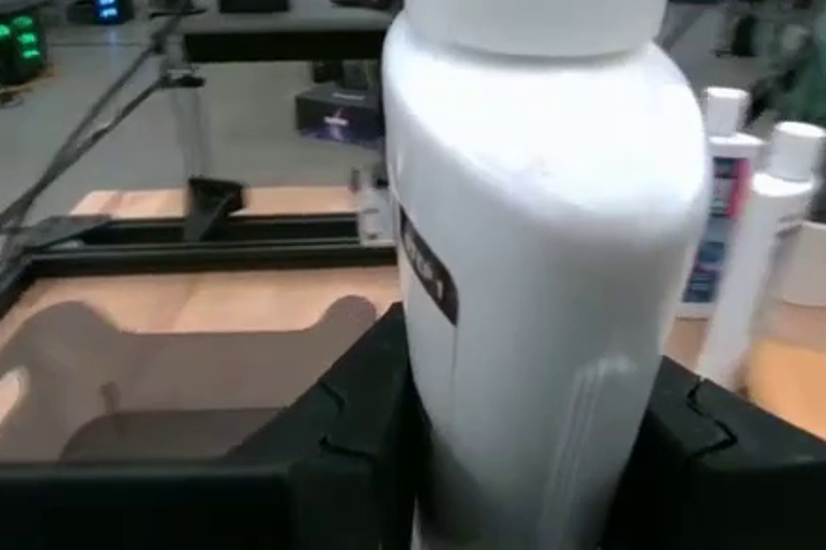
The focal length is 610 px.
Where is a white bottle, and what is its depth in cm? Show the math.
Location: (780, 194)
Edge pixels: (733, 243), (780, 261)
Apparent size = sqrt((780 - 733)^2 + (261 - 243)^2) = 50 px
True size: about 2.9 cm
Depth = focal length * true size / apparent size = 610 * 2.9 / 50 = 35.4 cm
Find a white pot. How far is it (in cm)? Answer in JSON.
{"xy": [825, 252], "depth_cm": 48.3}
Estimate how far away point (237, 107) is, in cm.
352.7
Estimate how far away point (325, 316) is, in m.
0.373
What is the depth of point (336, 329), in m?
0.376
